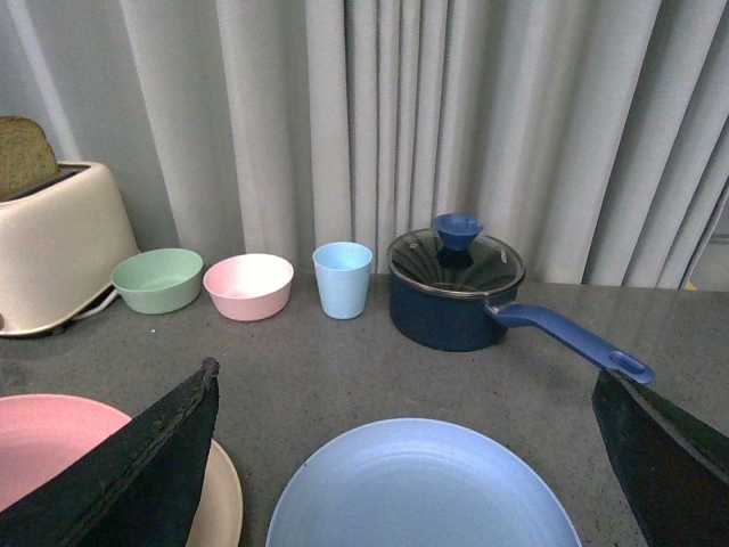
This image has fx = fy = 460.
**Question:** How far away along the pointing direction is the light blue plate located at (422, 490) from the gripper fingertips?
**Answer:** about 16.3 cm

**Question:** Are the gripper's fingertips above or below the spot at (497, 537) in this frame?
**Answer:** above

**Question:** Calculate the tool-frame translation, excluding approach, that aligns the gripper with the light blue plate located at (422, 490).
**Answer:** right: 3.9 cm, then down: 27.2 cm

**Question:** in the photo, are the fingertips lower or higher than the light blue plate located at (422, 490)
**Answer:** higher

